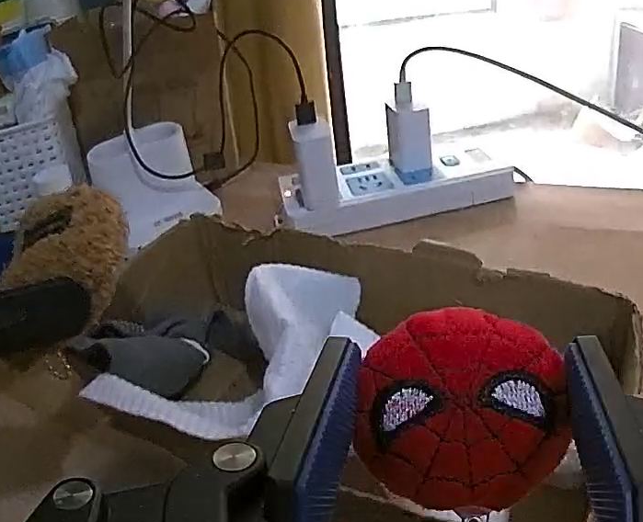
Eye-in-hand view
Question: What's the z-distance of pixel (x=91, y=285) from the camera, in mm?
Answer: Around 176 mm.

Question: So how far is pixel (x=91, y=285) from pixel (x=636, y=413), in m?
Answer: Roughly 0.159 m in a straight line.

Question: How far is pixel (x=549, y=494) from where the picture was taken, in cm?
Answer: About 21.7 cm from the camera.

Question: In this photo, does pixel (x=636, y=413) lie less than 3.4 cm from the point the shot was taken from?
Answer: No.

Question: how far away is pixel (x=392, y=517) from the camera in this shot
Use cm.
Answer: Roughly 17.2 cm.

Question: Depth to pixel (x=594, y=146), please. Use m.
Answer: 1.900 m or so.

